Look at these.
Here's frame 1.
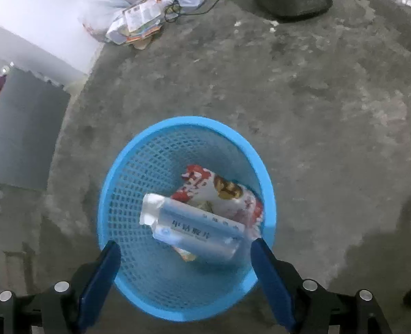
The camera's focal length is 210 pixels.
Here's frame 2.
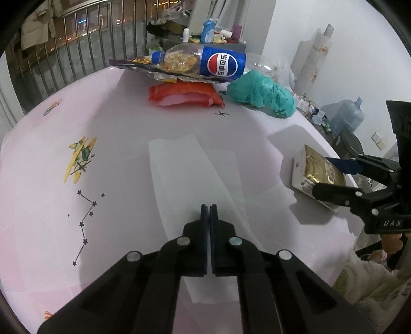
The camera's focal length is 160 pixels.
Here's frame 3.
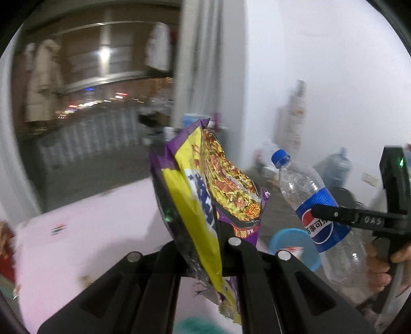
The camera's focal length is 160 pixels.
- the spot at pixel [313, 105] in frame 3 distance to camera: 115.7 cm
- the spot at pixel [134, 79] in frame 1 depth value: 72.6 cm
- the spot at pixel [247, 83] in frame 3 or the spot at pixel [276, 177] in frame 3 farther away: The spot at pixel [276, 177] in frame 3
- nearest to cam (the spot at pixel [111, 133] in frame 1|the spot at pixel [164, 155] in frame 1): The spot at pixel [164, 155] in frame 1
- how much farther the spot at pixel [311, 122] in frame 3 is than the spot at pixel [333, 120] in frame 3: 18.2 cm
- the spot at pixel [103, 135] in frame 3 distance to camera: 195.0 cm
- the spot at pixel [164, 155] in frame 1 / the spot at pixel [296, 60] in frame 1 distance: 43.2 cm
